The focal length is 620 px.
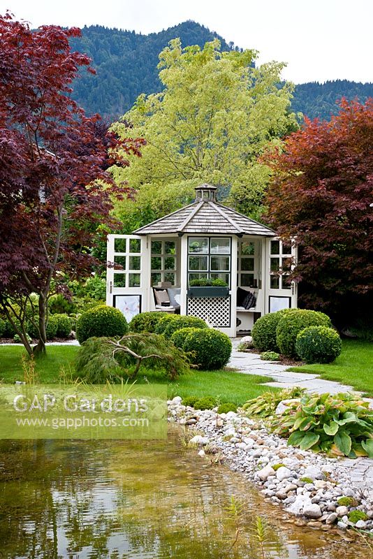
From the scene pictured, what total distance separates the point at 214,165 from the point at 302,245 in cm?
715

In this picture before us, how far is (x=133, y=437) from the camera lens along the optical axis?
19.1 feet

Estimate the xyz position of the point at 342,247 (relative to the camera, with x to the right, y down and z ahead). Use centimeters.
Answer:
(323, -66, 1284)

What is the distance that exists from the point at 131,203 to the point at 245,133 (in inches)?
160

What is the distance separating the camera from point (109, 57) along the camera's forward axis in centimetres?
5009

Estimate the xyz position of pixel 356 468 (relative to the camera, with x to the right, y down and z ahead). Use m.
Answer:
(1.30, 1.45, 4.75)

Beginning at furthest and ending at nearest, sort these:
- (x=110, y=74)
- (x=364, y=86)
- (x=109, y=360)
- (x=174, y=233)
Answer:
(x=110, y=74) > (x=364, y=86) > (x=174, y=233) > (x=109, y=360)

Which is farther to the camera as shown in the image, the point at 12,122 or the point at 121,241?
the point at 121,241

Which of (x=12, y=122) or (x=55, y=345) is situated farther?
(x=55, y=345)

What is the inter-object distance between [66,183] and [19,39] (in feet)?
6.16

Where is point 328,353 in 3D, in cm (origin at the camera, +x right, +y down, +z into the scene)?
(215, 111, 937)

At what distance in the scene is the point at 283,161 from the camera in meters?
13.3

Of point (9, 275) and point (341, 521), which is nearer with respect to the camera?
point (341, 521)

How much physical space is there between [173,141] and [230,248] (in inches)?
306

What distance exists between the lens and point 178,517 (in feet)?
12.8

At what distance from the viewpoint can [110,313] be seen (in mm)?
10430

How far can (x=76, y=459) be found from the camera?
5066mm

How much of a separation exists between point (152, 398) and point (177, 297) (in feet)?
21.0

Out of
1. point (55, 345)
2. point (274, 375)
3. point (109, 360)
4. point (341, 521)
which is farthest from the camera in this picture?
point (55, 345)

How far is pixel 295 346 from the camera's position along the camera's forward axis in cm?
977

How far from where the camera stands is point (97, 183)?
371 inches

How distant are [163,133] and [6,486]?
15670mm

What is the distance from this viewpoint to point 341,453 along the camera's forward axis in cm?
511
